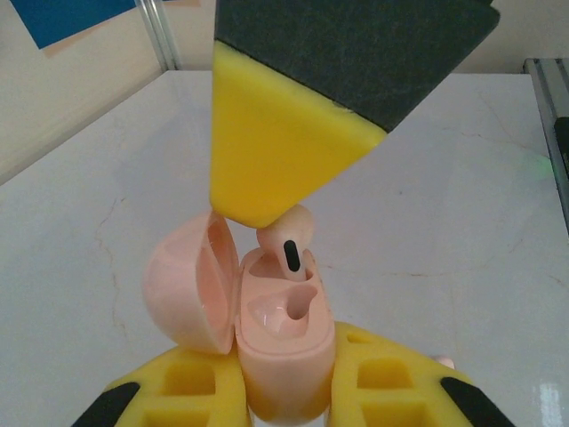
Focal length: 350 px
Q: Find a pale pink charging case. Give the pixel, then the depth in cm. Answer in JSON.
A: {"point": [286, 351], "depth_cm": 6.5}
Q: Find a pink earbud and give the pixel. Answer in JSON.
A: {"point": [292, 241]}
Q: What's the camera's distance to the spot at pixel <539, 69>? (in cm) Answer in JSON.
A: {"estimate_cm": 54.2}
